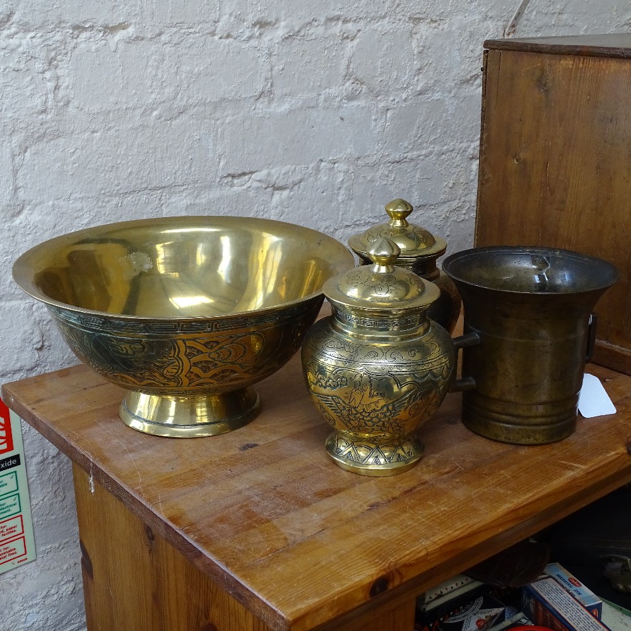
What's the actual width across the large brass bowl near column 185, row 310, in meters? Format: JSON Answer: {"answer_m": 0.225}
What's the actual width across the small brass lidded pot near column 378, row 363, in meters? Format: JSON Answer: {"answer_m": 0.102}
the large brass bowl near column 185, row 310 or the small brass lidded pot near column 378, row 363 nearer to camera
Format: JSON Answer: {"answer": "small brass lidded pot"}
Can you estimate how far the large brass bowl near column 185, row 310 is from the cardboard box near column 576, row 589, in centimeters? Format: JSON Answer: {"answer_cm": 39.6}
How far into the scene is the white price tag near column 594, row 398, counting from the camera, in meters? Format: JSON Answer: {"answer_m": 0.979}
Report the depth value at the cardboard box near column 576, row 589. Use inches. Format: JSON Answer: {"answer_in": 41.1}
